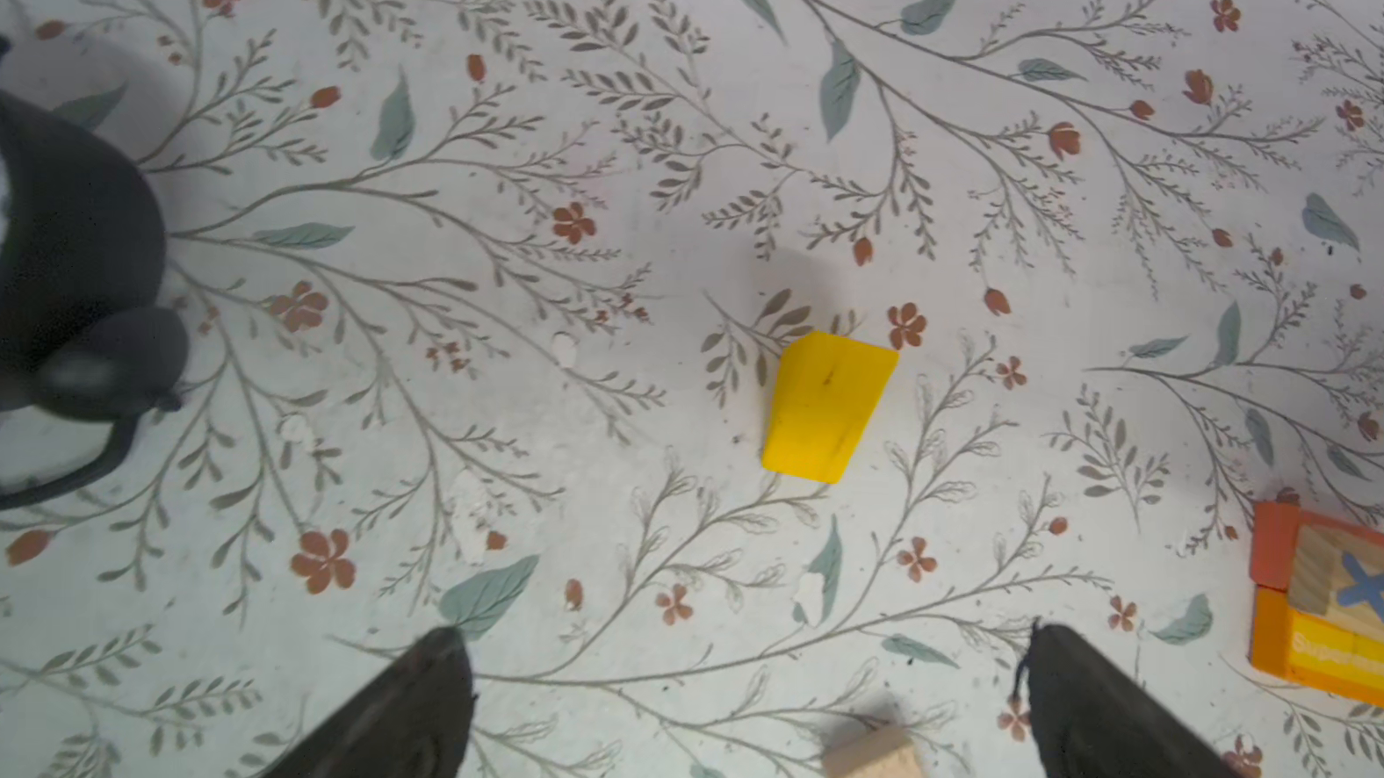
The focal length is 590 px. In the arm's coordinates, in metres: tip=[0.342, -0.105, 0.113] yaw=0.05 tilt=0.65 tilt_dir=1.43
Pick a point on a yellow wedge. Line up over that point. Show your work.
Yellow wedge: at (830, 405)
Where the gripper would land: (703, 541)
Error right in the picture ≈ 0.039 m
Error up in the picture ≈ 0.043 m
Picture right, in the arm's axes = (cos(yaw), sin(yaw)) = (cos(0.05), sin(0.05)) = (0.999, 0.050)
Picture up, in the arm's axes = (-sin(yaw), cos(yaw)) = (-0.050, 0.999)
Move = error right × picture right + error up × picture up = 0.039 × (0.999, 0.050) + 0.043 × (-0.050, 0.999) = (0.037, 0.045) m
Target = tip + move = (0.342, -0.105) + (0.037, 0.045) = (0.379, -0.060) m
Distance to move = √(0.037² + 0.045²) = 0.058 m
Lined up before the move (within 0.02 m)? 0.058 ≥ 0.02, so no
